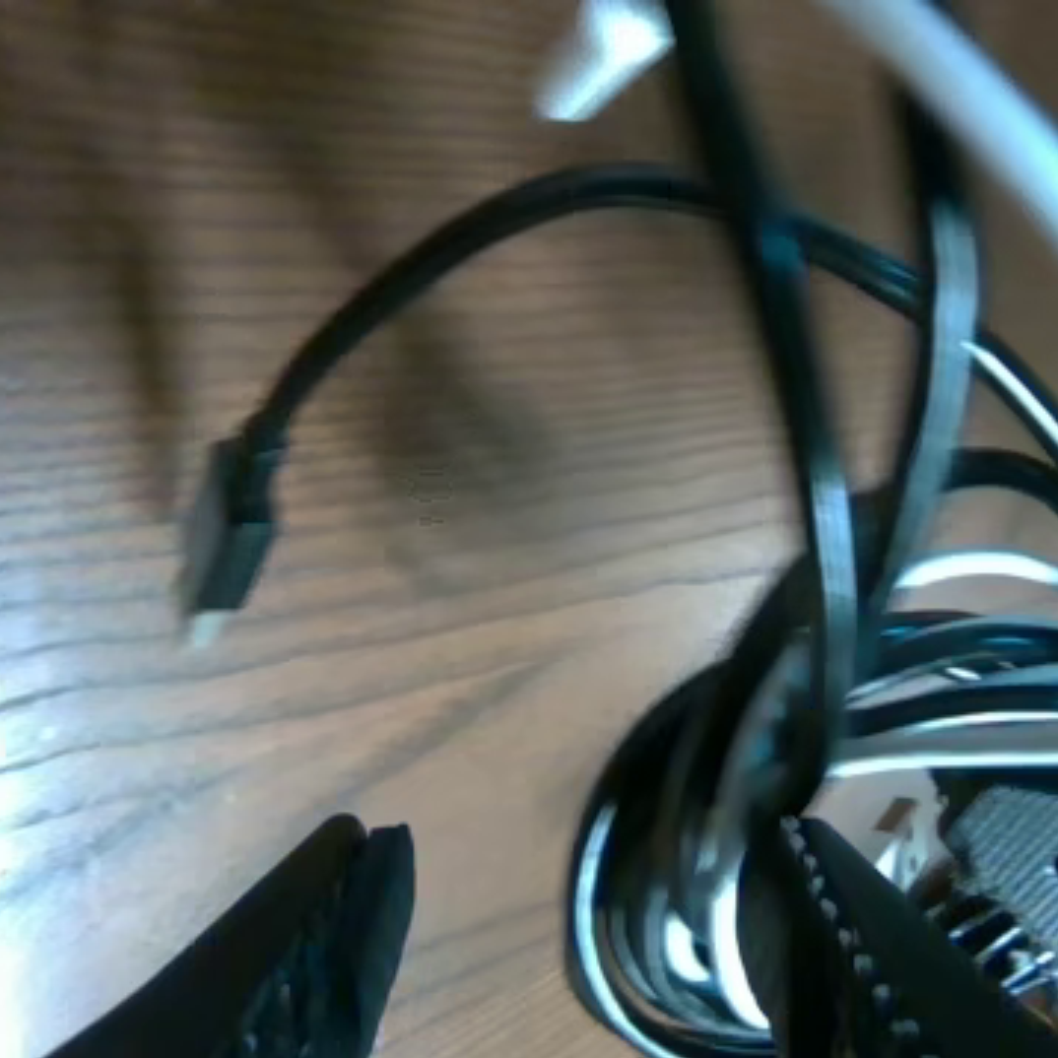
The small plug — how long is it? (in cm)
3.4
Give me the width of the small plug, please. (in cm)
1.3
